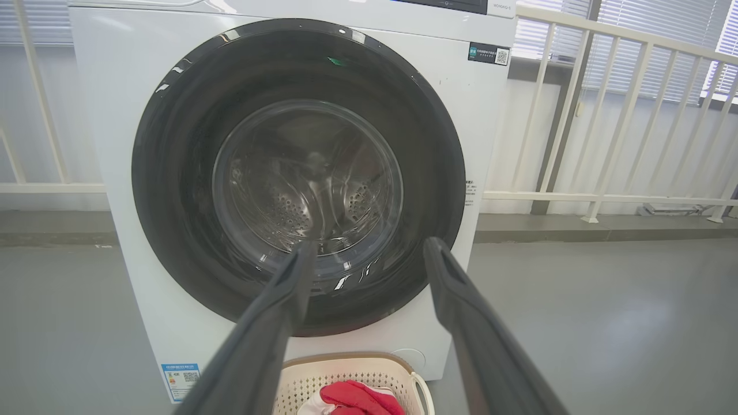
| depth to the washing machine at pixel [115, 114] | 37 cm |
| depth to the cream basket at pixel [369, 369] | 59 cm |
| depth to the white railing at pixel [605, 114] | 159 cm |
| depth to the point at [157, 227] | 40 cm |
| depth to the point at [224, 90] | 36 cm |
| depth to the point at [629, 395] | 68 cm |
